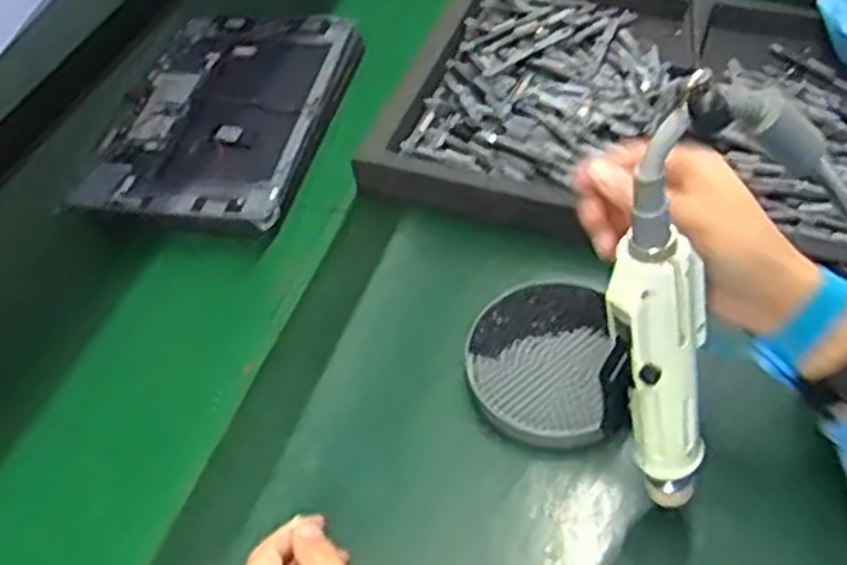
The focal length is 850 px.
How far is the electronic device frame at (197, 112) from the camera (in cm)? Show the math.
Edges: (66, 202), (358, 33)
True size ≈ 28.0 cm
Size in the image = √((358 − 66)² + (202 − 33)²) = 337 px
Depth = focal length × true size ÷ size in the image = 850 × 28.0 ÷ 337 = 70.6 cm
